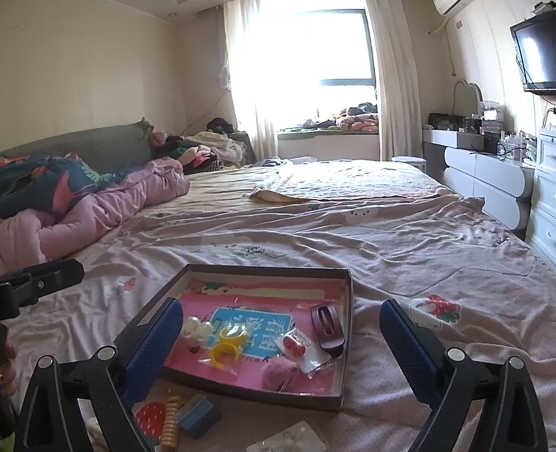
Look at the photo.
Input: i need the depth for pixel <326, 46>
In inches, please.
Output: 105 inches
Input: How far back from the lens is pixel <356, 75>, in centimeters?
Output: 276 centimeters
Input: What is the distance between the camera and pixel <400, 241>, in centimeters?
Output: 50 centimeters
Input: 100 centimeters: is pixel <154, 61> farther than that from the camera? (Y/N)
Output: Y
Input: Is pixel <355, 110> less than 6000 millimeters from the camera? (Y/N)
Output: Y
